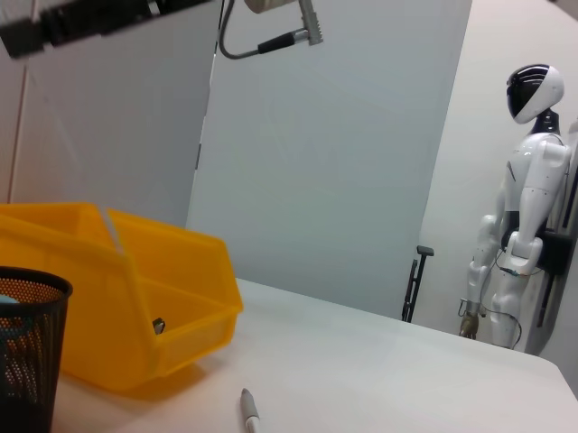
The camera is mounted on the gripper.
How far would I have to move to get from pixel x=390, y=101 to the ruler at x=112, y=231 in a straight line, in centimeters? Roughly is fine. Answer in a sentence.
The Euclidean distance from pixel x=390, y=101 to the ruler at x=112, y=231 measures 52 cm.
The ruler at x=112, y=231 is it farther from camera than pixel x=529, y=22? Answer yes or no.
No.
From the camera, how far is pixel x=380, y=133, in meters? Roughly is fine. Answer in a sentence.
Relative to the camera, pixel x=380, y=133 sits at a depth of 0.90 m.
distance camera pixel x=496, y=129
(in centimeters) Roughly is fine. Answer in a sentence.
From the lens, pixel x=496, y=129 is about 252 cm away.
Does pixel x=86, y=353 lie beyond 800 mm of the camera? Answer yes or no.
No.
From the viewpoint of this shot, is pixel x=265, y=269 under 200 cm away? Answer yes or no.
Yes.
